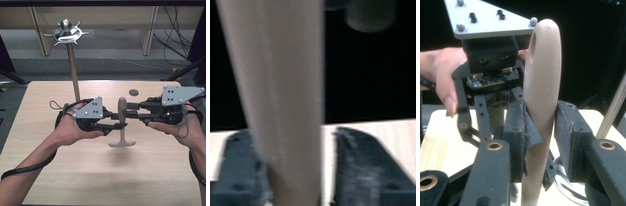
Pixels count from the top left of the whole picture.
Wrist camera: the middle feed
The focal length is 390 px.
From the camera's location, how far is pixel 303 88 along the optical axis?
0.226 ft

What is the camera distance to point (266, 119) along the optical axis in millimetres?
72

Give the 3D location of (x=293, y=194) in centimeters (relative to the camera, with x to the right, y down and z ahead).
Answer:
(-0.5, 2.0, 8.5)

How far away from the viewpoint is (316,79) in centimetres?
7.0

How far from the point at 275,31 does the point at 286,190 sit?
0.128 ft

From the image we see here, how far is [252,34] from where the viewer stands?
6.1cm

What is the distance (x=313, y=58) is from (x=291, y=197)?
35 millimetres

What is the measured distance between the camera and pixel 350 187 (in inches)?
3.46

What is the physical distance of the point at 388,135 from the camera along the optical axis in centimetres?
48.1

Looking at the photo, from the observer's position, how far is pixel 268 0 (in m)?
0.06

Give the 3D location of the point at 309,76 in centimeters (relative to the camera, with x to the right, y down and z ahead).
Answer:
(-0.1, -0.5, 6.8)

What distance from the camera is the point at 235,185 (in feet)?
0.25

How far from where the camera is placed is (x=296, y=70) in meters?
0.07

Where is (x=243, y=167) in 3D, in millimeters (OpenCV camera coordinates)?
(-15, 14, 83)
